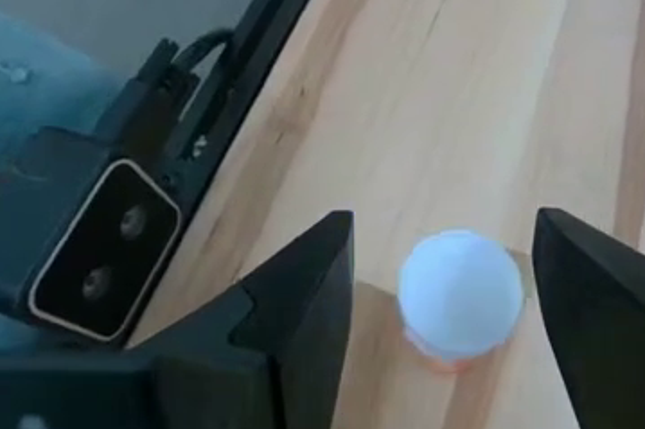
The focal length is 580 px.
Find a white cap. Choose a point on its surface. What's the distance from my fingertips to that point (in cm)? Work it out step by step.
Where the fingertips would meet: at (450, 237), depth ≈ 10.9 cm
White cap: at (462, 293), depth ≈ 12.2 cm
Ahead = object depth − fingertip depth = 12.2 − 10.9 = 1.3 cm
Right of the fingertips ≈ 0.4 cm
Down from the fingertips ≈ 1.4 cm
Distance = √(ahead² + right² + down²) = √(1.3² + 0.4² + 1.4²) = 2.0 cm
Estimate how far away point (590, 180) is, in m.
0.199
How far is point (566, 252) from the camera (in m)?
0.088
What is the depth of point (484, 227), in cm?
19.3
